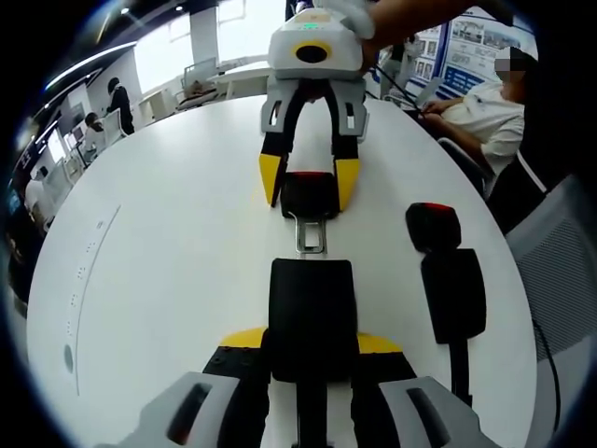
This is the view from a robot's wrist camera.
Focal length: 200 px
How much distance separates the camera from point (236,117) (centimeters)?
About 34.2 centimetres.
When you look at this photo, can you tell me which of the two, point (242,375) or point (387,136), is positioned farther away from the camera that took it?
Point (387,136).
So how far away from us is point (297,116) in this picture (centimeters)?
About 17.4 centimetres.
